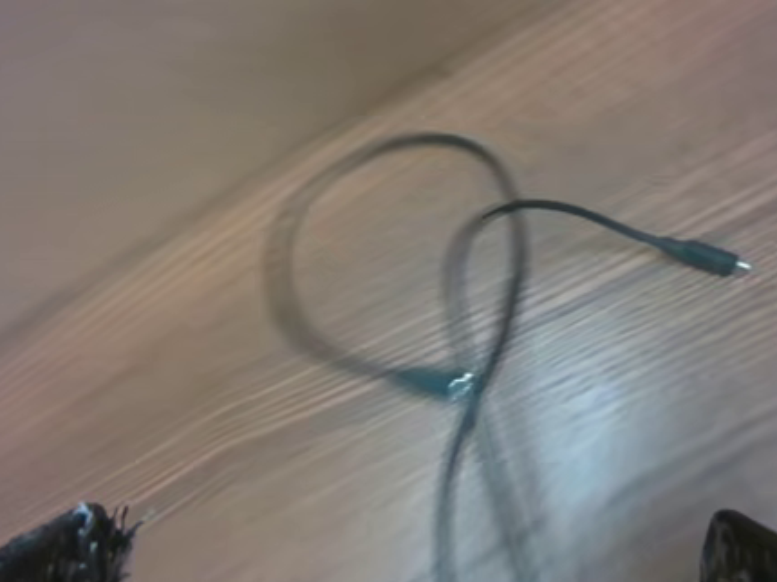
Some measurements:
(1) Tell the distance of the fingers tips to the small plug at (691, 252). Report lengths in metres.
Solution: 0.244
